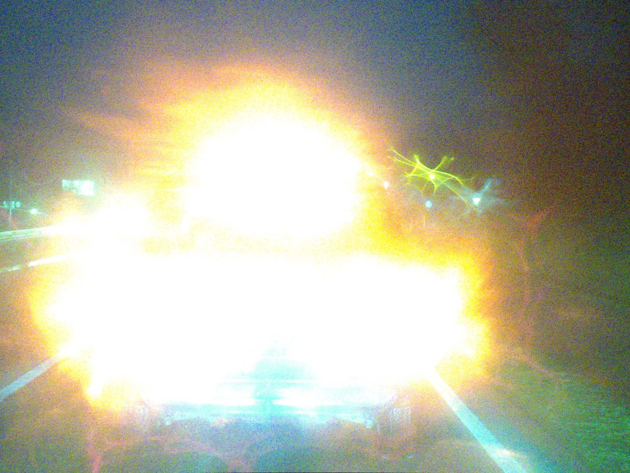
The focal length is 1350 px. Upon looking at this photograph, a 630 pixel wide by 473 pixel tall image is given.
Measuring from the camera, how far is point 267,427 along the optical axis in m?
7.20

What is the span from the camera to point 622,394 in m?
10.1

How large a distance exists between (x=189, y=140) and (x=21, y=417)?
340 centimetres

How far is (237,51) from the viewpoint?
281 inches

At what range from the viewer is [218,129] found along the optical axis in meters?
7.20

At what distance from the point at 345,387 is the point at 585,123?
3513 centimetres

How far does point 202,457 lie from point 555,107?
37780mm

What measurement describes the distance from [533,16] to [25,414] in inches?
1414

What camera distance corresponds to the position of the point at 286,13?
7130 millimetres

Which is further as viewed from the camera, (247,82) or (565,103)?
(565,103)

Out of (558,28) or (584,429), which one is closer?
(584,429)

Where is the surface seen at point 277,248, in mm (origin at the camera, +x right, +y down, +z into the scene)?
(-206, 65, 7258)

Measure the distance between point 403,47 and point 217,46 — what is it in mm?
986

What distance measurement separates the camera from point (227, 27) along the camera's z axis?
7.16m

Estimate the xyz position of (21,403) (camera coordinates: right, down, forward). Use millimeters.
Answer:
(-2228, 1252, 10218)

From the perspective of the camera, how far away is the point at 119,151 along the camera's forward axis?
732 centimetres

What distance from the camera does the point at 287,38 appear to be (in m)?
7.11

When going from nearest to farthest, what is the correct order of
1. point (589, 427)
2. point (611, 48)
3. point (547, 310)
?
point (589, 427), point (547, 310), point (611, 48)

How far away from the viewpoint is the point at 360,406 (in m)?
7.20

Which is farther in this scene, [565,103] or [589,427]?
[565,103]

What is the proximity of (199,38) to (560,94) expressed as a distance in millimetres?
36939

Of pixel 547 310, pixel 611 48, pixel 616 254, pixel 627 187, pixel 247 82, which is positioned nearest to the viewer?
pixel 247 82

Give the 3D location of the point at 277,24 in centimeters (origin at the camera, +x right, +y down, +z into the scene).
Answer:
(-20, -112, 717)
